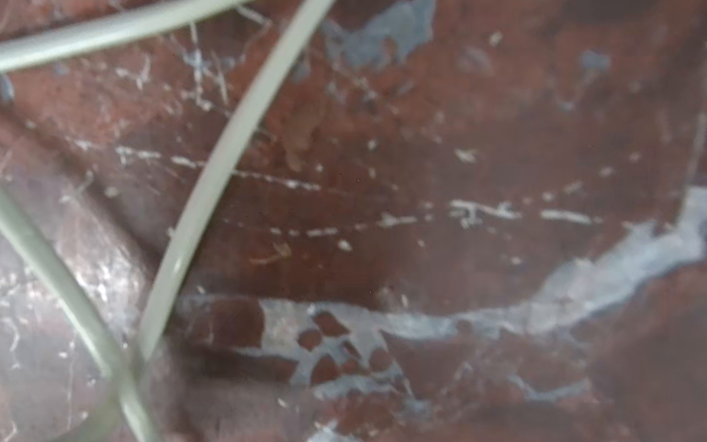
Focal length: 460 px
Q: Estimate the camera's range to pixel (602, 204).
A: Roughly 94 millimetres
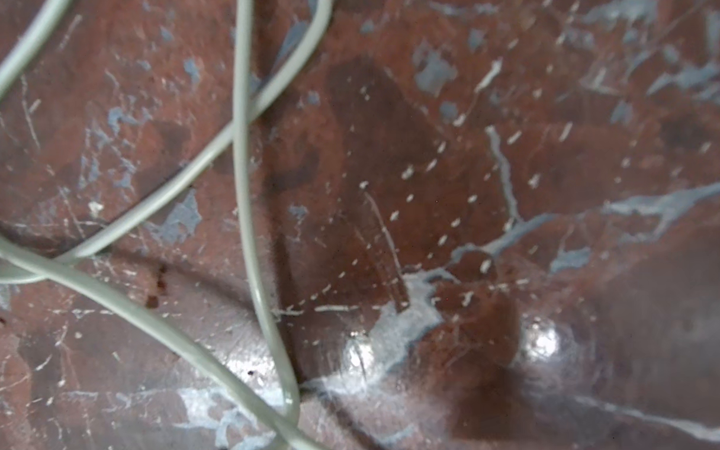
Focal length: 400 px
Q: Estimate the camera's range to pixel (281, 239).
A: Roughly 98 millimetres
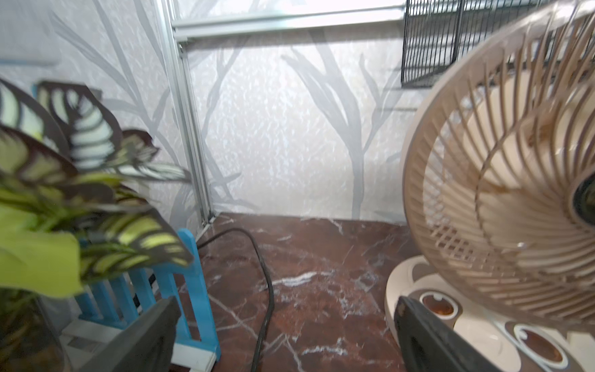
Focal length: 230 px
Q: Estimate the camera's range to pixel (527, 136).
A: Roughly 175 millimetres
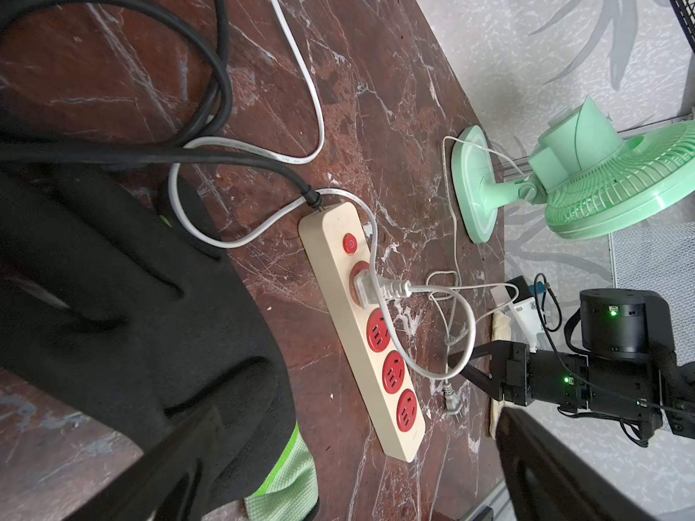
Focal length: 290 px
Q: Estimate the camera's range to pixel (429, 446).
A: Roughly 380 millimetres
